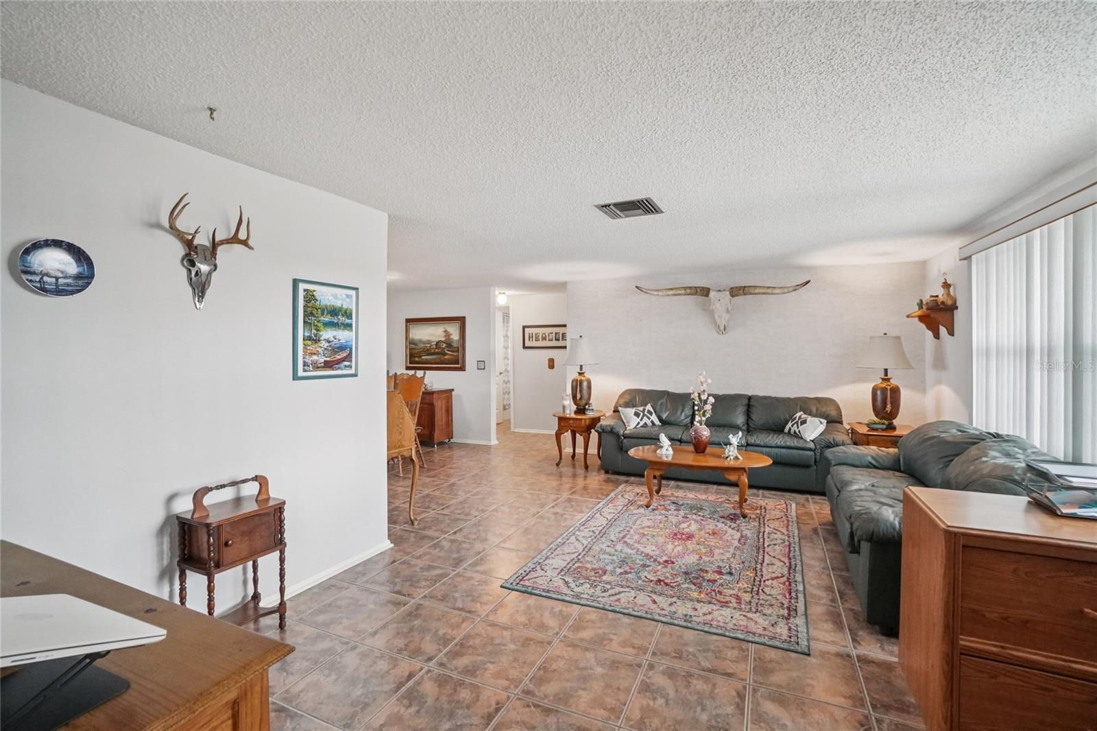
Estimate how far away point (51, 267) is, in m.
1.690
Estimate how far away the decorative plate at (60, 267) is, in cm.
170.4
